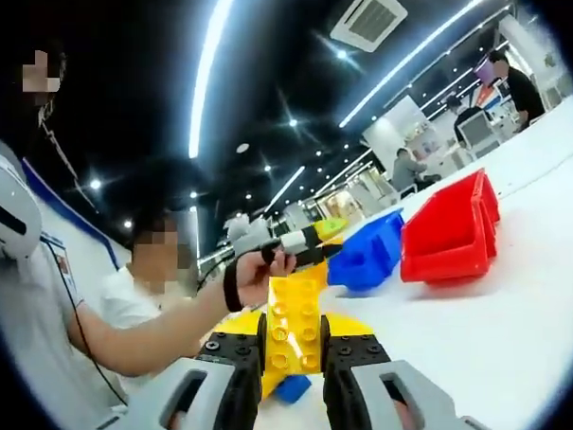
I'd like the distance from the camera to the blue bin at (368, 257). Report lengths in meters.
About 0.281 m

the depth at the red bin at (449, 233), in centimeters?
About 22.6 cm

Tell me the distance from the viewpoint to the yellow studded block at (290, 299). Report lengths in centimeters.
About 11.4 cm

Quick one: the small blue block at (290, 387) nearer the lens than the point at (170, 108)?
Yes

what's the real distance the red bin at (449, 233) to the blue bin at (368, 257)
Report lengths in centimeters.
About 13.7 cm

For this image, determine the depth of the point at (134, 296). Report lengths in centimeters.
About 40.6 cm

